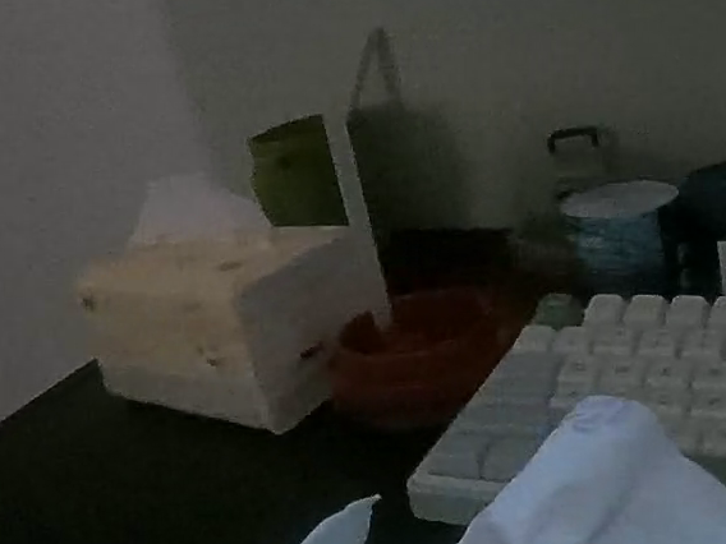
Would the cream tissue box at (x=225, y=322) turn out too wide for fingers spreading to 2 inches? Yes.
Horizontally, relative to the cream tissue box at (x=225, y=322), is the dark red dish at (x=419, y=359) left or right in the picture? Right.
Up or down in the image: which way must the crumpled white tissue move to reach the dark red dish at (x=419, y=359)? Up.
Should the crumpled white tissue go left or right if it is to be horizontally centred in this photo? Left.
